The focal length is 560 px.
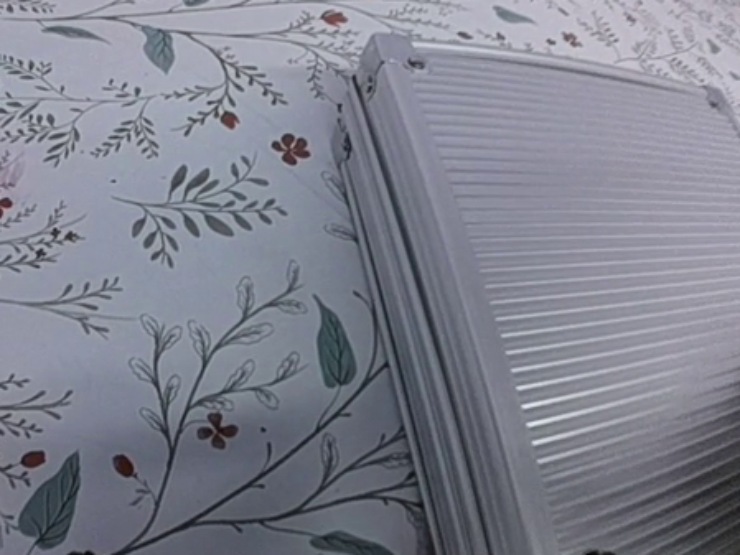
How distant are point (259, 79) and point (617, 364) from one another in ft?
0.66

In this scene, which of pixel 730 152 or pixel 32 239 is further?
pixel 730 152

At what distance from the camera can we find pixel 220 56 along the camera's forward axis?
0.26 meters

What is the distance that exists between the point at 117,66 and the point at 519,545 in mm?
255

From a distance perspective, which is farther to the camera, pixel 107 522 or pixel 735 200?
pixel 735 200

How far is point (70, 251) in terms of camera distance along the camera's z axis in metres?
0.19

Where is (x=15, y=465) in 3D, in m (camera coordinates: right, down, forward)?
(-0.114, 0.060, 0.149)

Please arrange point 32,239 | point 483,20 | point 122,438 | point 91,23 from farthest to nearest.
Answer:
point 483,20
point 91,23
point 32,239
point 122,438

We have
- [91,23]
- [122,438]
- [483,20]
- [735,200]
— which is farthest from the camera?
[483,20]

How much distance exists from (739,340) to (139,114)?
0.26 metres

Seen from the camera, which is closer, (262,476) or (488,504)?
(488,504)

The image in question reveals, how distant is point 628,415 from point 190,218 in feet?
0.55

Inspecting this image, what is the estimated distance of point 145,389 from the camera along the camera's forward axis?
0.571 feet

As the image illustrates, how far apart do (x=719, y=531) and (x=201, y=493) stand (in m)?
0.16

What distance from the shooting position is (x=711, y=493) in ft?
0.46

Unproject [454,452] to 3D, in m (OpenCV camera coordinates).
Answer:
(0.024, 0.050, 0.155)

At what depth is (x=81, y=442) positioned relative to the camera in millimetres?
159

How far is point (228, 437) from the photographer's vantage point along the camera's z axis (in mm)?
174

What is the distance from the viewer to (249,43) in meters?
0.27

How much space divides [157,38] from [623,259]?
0.770 feet

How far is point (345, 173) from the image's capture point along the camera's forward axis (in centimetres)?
23.3

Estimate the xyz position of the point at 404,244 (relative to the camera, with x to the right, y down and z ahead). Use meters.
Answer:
(0.011, -0.010, 0.179)

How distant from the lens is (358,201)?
0.726 feet
